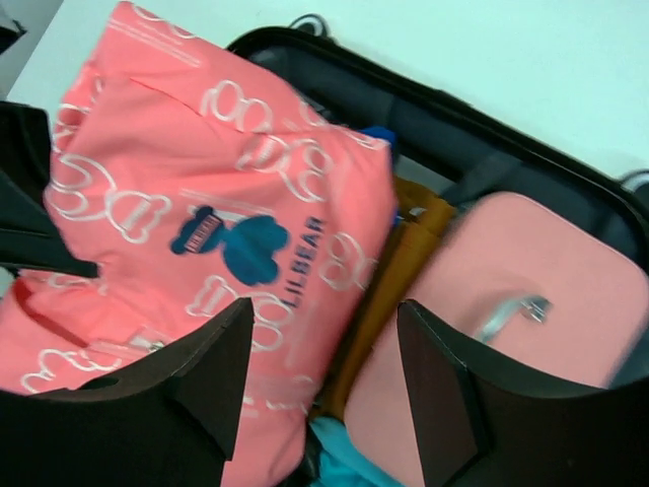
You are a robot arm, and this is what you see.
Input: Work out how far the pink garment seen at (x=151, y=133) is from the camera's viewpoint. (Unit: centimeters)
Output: 21.9
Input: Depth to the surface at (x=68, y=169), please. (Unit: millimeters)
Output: 219
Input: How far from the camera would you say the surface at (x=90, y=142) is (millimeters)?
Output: 216
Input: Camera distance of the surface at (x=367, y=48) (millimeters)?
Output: 470
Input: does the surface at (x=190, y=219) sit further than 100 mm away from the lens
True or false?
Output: true
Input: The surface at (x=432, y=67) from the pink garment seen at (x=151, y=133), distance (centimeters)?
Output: 34.1
